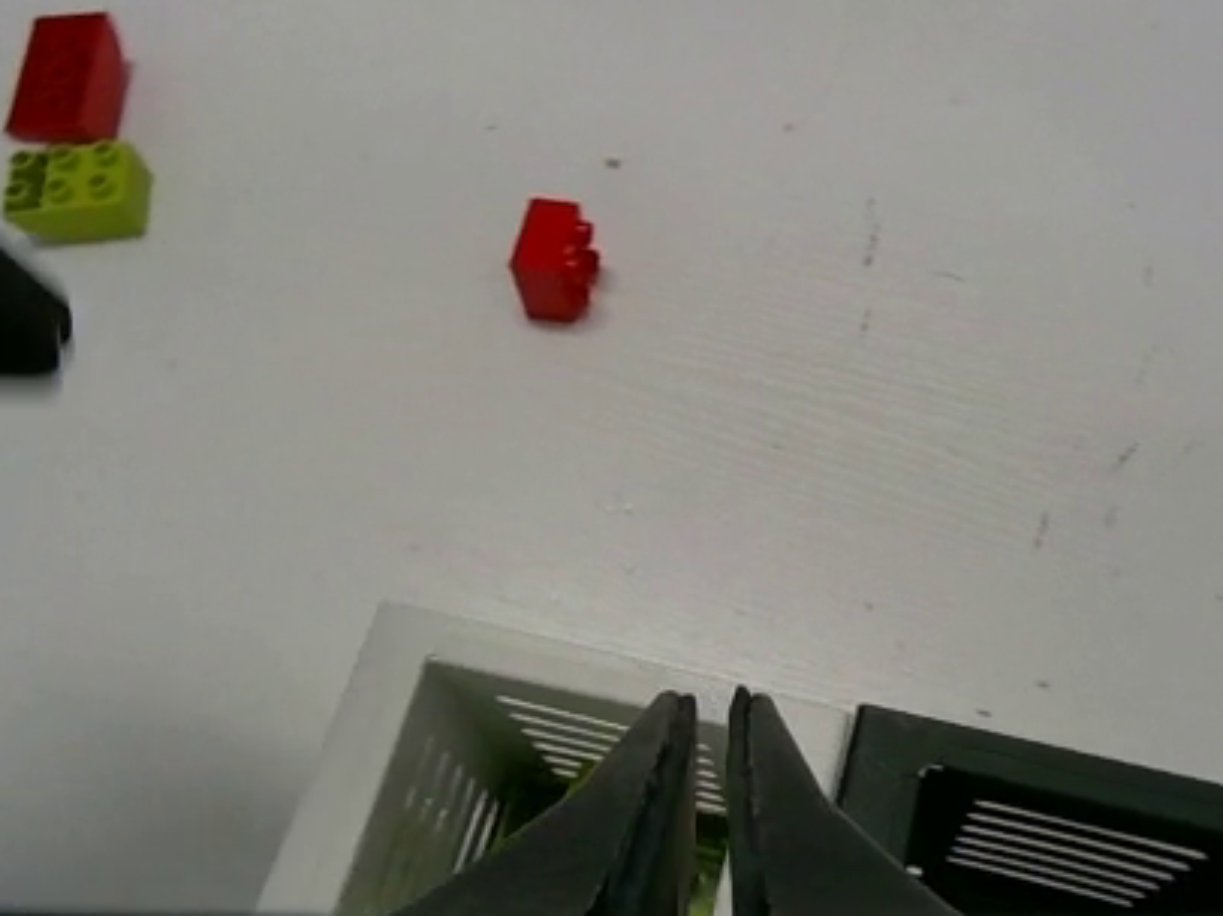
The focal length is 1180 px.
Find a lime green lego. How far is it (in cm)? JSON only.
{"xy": [70, 194], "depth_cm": 45.6}
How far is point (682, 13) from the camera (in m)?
0.510
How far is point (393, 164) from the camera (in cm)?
48.1
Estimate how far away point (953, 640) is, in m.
0.391
